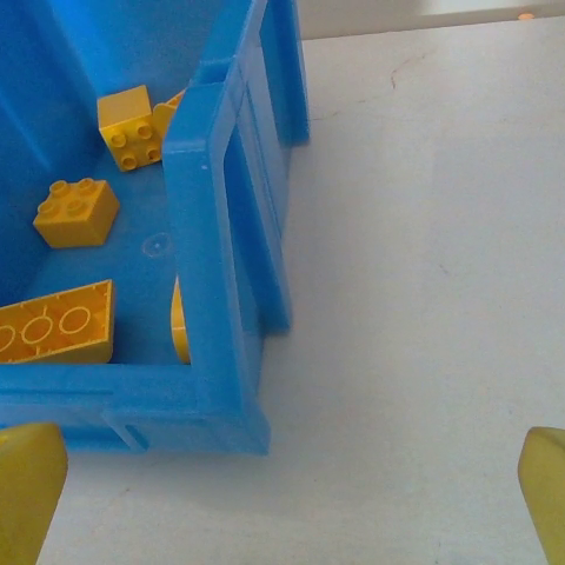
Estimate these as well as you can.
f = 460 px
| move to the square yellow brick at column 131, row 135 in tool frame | 9.6 centimeters to the left, 2.7 centimeters up, 21.2 centimeters forward |
